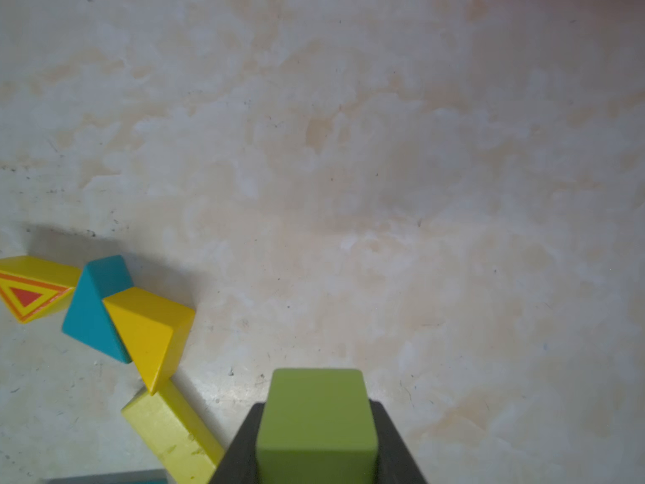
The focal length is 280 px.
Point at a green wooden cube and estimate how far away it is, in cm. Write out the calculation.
Position in the image: (316, 411)
Edge pixels: (259, 426), (375, 426)
Span in the image = 375 - 259 = 116 px
Real span ≈ 2.9 cm
Distance from the camera = focal length × real span / span in the image = 280 × 2.9 / 116 = 7.0 cm
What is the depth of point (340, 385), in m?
0.08
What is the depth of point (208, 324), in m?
0.19
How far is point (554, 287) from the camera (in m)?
0.18
